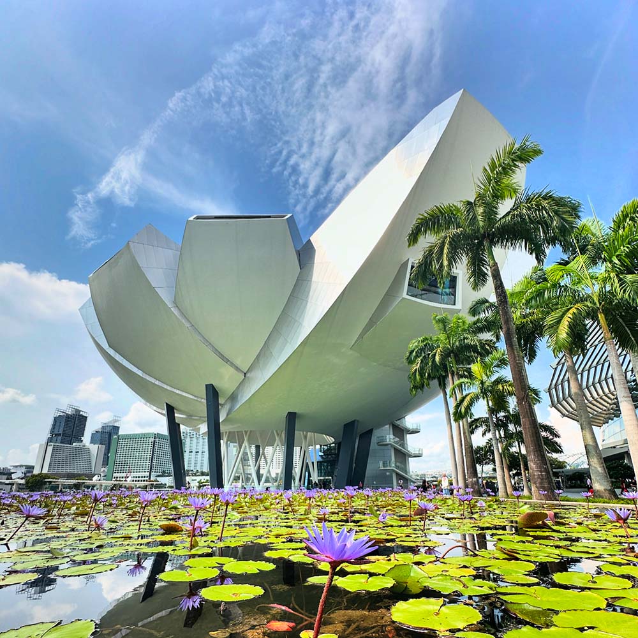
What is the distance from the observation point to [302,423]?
94.2 feet

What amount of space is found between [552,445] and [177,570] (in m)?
34.0

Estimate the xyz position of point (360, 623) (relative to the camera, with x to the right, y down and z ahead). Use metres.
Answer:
(0.23, 1.70, 2.05)

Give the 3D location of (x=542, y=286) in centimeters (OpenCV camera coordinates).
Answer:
(807, -119, 1325)

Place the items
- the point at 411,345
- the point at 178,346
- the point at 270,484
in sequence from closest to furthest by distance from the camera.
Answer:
the point at 411,345 → the point at 178,346 → the point at 270,484

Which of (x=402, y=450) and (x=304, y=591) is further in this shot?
(x=402, y=450)

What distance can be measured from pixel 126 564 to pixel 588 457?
15.4 meters

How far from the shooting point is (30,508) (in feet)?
14.4

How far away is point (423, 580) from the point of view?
2670 mm

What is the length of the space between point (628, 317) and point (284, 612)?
1365 centimetres

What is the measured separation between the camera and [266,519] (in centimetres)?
753

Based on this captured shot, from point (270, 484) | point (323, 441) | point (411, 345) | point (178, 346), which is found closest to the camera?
point (411, 345)

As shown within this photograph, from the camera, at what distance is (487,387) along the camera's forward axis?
20.2 meters

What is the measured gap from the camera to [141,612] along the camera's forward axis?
2.32m

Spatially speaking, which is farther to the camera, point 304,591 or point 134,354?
point 134,354

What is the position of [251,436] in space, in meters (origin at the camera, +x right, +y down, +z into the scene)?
(-7.49, 13.09, 40.81)

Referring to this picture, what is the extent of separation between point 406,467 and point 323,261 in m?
40.4

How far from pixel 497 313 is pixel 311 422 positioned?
17.0 meters

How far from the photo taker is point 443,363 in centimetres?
1836

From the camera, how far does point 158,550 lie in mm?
4176

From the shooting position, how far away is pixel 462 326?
58.9ft

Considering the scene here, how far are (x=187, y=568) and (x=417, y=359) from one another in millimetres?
16709

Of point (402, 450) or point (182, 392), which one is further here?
point (402, 450)
